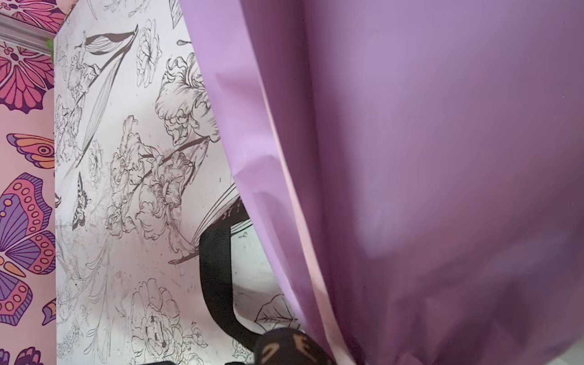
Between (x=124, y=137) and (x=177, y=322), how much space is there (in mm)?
214

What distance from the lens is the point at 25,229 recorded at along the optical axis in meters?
0.528

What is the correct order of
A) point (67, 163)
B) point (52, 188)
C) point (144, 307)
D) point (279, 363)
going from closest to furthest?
point (279, 363) < point (144, 307) < point (67, 163) < point (52, 188)

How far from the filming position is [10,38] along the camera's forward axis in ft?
1.789

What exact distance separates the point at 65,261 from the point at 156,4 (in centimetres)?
41.5

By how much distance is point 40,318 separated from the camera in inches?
20.68

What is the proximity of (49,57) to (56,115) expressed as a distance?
16.4cm

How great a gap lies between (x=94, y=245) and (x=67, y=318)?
0.173 metres

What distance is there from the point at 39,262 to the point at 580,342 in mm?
733

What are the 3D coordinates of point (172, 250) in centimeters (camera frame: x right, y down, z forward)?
(-11.5, 6.1, 27.8)

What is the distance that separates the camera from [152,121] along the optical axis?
0.311 meters

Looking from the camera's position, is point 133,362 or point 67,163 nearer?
point 133,362

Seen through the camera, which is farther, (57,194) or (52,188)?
(52,188)

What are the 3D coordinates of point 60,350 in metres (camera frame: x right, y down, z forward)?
(-0.403, 0.274, 0.473)

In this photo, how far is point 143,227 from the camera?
0.313 m

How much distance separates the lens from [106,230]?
0.372 meters

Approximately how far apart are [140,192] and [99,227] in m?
0.123

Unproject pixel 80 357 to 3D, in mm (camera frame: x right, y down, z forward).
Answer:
(-321, 248, 415)

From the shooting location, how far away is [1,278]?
48.9 cm

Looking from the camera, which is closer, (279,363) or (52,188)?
(279,363)

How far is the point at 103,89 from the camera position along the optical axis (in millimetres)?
394

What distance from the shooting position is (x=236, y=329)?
0.720 ft

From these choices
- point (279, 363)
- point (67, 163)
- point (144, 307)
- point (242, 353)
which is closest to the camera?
point (279, 363)
